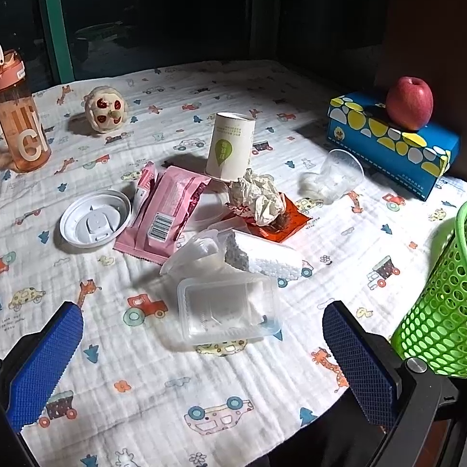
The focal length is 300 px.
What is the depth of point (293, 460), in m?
0.266
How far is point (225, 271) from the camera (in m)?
0.294
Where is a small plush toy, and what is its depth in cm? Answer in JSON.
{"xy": [105, 105], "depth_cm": 49.1}
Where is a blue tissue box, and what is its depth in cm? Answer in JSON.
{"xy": [415, 159], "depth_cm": 35.4}
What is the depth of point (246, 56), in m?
0.849
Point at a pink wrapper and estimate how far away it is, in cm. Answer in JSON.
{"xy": [151, 237], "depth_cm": 33.2}
